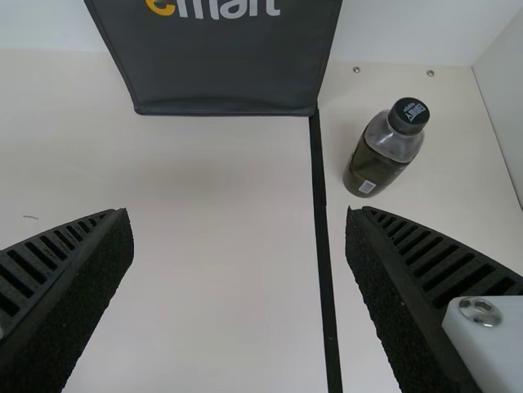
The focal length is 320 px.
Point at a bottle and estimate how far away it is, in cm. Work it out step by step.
Location: (391, 141)
Opposite edges: (362, 135), (412, 160)
Size in pixels = sqrt((412 - 362)^2 + (160 - 135)^2) = 56 px
Real size: about 6.5 cm
Distance from the camera = focal length * real size / size in pixels = 320 * 6.5 / 56 = 37.1 cm
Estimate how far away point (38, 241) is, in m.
0.088
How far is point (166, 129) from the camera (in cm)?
51.5
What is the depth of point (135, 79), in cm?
46.3
